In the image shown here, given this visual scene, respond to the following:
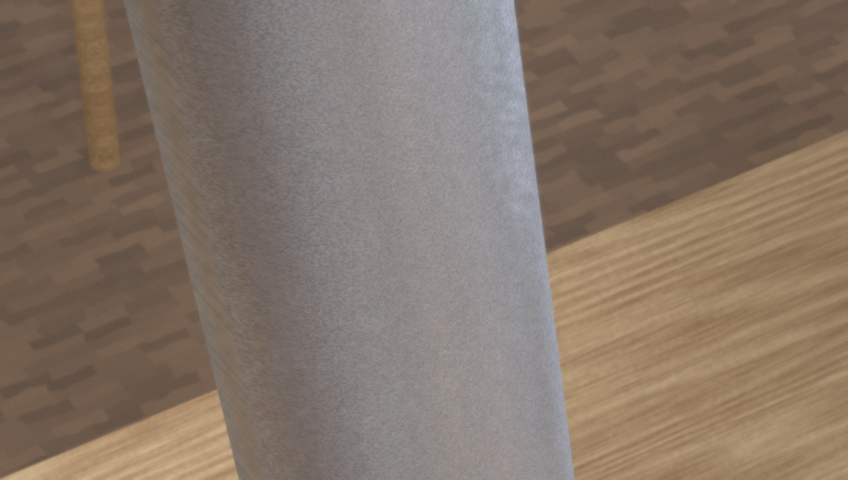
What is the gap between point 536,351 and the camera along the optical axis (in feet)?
2.319

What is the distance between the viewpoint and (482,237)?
2.188 feet

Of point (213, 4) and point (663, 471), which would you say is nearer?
point (213, 4)

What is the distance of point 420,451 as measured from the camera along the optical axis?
69.7cm

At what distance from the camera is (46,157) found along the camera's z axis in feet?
9.271

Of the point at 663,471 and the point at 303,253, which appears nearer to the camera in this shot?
the point at 303,253

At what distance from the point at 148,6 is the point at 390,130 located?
0.056 meters

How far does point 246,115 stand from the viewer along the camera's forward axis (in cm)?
62.8

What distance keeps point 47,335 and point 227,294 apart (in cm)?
199.0

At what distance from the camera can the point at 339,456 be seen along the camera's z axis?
2.290 ft

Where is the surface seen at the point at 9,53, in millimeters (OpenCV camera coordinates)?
(-399, -180, 2945)

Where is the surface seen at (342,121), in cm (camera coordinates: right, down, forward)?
(-1.7, -2.4, 62.6)

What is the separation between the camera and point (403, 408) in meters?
0.686

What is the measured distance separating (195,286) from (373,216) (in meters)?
0.065

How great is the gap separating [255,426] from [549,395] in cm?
7.1

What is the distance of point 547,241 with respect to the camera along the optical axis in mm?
2726

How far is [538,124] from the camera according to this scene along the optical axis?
9.351 feet

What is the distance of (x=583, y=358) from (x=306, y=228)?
2.363 ft

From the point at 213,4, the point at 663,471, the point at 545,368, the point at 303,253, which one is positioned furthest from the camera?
the point at 663,471

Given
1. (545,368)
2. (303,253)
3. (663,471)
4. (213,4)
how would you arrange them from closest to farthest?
(213,4)
(303,253)
(545,368)
(663,471)

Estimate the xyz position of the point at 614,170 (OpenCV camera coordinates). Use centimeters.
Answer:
(17.4, -6.4, 279.8)

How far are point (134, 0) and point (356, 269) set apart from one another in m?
0.076
